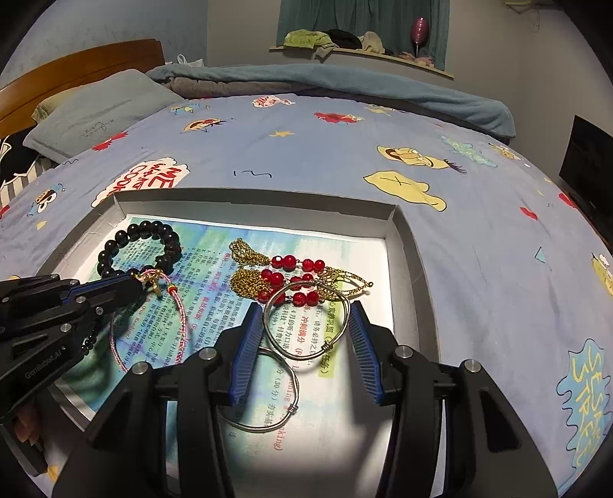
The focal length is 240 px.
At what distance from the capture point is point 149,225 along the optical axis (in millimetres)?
188

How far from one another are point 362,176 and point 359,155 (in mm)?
75

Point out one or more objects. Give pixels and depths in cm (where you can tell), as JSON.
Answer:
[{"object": "thin silver wire bangle", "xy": [307, 322]}, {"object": "bed", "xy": [307, 153], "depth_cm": 32.6}]

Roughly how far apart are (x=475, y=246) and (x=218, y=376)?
22.9cm

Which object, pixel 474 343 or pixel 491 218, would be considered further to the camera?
pixel 491 218

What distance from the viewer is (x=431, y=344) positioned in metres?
0.086

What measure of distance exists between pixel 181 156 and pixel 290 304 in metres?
0.339

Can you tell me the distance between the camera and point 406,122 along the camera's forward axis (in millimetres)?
570

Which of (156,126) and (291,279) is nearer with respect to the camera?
(291,279)

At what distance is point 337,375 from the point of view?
10.7cm

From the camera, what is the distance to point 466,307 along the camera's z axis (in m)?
0.133

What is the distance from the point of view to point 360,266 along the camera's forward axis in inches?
6.30

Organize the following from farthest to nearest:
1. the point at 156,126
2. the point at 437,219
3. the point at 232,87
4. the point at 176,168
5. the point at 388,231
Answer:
1. the point at 232,87
2. the point at 156,126
3. the point at 176,168
4. the point at 437,219
5. the point at 388,231

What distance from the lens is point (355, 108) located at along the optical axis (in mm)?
650

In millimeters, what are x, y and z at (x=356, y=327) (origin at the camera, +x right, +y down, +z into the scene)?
(24, 35, 103)

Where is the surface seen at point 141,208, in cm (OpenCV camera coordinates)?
(-17.1, -4.5, 20.5)

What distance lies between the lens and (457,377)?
0.061 meters

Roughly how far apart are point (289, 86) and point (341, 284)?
3.192ft
